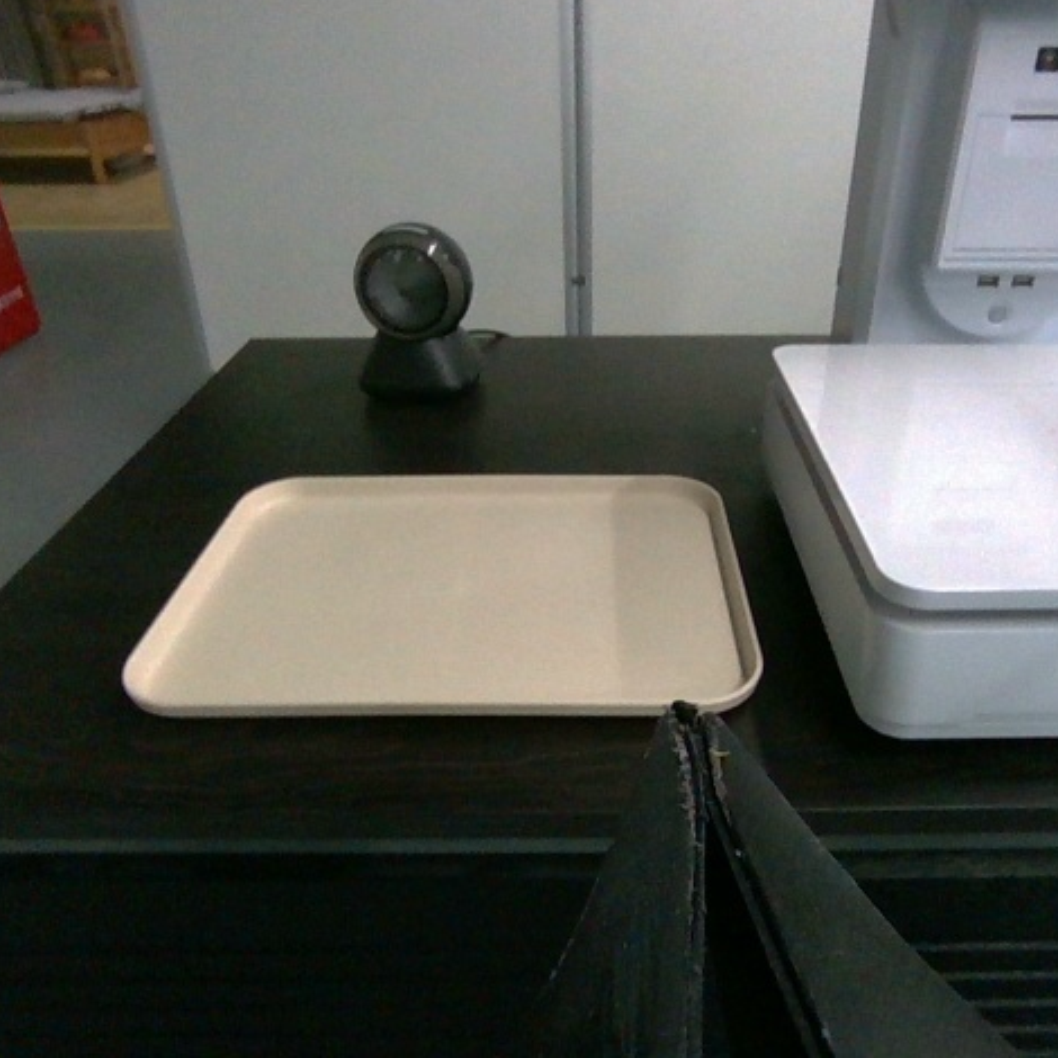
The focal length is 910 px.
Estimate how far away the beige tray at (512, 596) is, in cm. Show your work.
Real size ≈ 30.3 cm
Opposite edges: (174, 596), (743, 596)
Size in the image = 743 − 174 = 569 px
Distance from the camera = focal length × real size / size in the image = 910 × 30.3 / 569 = 48.5 cm
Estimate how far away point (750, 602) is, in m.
0.490
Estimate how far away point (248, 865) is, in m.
0.373
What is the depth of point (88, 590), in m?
0.506
